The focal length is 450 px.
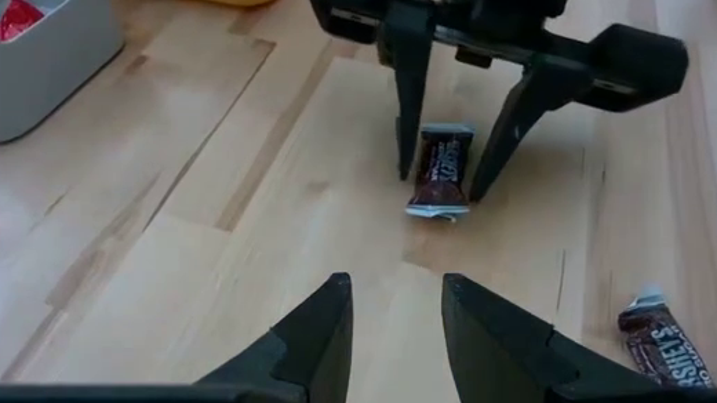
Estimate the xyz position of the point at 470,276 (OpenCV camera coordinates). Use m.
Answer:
(0.055, 0.037, 0.219)

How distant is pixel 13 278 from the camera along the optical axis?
215 mm

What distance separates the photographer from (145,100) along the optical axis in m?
0.289

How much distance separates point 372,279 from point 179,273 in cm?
9.5

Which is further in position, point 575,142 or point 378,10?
point 575,142

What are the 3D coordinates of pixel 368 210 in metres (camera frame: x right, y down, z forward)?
(0.006, 0.005, 0.241)

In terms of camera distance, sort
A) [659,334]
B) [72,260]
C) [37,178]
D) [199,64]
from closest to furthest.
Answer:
[659,334] → [72,260] → [37,178] → [199,64]

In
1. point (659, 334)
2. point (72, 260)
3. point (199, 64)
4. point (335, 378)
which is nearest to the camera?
point (335, 378)

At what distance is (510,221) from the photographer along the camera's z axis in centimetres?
23.8

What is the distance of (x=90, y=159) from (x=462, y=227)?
0.216m

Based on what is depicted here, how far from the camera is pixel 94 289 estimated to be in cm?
21.2

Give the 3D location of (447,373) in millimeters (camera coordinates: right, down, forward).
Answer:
(39, 75, 191)

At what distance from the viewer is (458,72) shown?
1.015 feet

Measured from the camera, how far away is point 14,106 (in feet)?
0.837

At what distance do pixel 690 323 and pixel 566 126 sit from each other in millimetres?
131

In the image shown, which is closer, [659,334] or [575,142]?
[659,334]

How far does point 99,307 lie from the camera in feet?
0.678

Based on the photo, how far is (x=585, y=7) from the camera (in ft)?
1.177

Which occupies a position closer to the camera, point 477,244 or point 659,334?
point 659,334

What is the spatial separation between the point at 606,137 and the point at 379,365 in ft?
0.653

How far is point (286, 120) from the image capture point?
279 mm

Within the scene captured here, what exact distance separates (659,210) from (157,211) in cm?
27.4

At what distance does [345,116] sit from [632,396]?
0.829 ft
